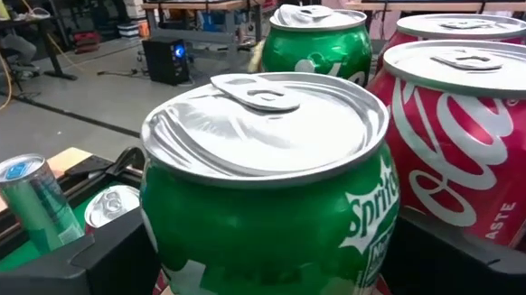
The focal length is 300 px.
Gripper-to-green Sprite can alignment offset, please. 0.6 centimeters left and 2.8 centimeters up
